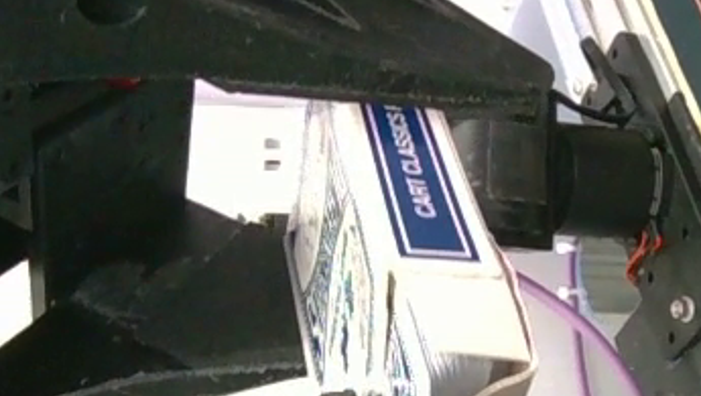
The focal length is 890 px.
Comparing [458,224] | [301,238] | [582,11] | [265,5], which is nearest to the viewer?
[458,224]

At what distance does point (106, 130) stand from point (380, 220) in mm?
84

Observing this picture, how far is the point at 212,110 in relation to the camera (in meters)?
0.455

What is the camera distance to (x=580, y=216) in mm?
460

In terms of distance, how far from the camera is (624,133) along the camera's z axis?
47.1 cm

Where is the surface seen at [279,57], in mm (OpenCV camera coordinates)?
(-11, -22, 150)

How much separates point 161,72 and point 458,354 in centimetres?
6.8

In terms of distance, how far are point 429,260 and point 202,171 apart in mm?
339

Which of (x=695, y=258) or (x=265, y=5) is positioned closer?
(x=265, y=5)

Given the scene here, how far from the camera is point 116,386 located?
18.6 cm

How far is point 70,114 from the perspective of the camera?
0.614 feet

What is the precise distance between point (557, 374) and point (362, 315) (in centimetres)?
48.5

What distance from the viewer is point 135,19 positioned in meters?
0.140

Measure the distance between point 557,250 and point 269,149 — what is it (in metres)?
0.233

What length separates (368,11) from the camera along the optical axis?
168 millimetres

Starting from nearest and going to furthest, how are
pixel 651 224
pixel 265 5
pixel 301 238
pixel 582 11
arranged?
pixel 265 5, pixel 301 238, pixel 651 224, pixel 582 11

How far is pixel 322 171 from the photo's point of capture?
17.5 cm

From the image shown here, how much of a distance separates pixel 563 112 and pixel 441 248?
0.483m

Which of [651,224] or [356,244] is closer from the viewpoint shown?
[356,244]

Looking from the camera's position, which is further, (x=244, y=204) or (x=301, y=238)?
(x=244, y=204)

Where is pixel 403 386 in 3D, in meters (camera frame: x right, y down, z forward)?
(0.007, 0.026, 0.118)

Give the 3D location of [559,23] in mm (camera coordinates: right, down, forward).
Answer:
(151, -126, 635)

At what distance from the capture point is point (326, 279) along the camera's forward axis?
0.557ft
